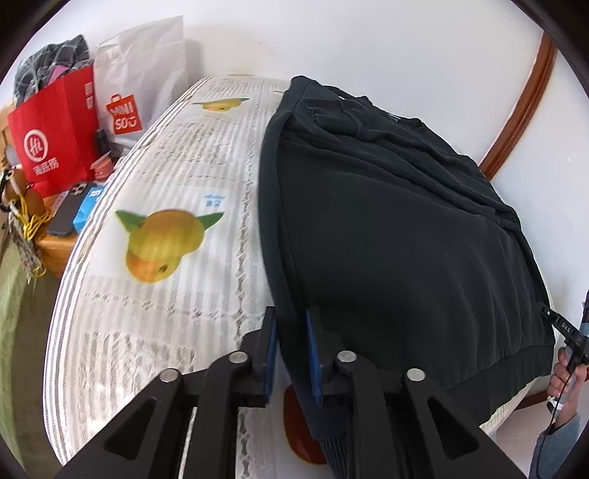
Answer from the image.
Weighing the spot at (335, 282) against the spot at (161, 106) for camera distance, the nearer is the spot at (335, 282).
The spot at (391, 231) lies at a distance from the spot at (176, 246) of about 16 cm.
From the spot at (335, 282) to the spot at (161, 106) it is 50 cm.
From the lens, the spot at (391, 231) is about 17 cm away.
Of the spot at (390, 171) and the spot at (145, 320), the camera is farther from the spot at (390, 171).
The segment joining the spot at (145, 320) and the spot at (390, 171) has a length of 26 cm.
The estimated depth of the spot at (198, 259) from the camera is 13 cm.
